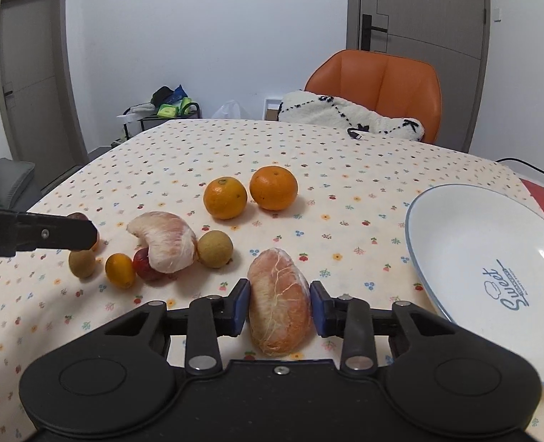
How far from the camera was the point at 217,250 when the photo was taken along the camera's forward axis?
0.183 meters

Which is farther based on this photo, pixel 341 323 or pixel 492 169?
pixel 492 169

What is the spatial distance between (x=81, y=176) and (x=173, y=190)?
0.193 m

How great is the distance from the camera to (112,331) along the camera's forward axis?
68mm

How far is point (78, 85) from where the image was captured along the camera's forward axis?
6.160 feet

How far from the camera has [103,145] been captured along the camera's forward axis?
2.331 meters

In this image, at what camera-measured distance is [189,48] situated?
155.6 cm

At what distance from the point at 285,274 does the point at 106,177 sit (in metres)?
0.322

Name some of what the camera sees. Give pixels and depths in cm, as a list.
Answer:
- red fruit (146,264): 17.1 cm
- peeled pomelo segment (279,300): 12.6 cm
- tan round fruit (214,248): 18.3 cm
- white plate (489,247): 18.8 cm

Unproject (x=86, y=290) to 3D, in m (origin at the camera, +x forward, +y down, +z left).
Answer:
(0.170, 0.055, 0.149)

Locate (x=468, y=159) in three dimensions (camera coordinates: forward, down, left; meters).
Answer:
(0.370, -0.110, -0.346)

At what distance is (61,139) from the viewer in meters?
1.978

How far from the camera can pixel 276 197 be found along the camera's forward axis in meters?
0.233

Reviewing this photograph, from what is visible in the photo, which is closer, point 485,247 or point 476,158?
point 485,247

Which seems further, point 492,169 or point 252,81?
point 252,81

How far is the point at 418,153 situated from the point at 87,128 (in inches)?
115.88

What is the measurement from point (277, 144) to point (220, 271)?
0.254 metres

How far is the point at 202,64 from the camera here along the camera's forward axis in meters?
1.616
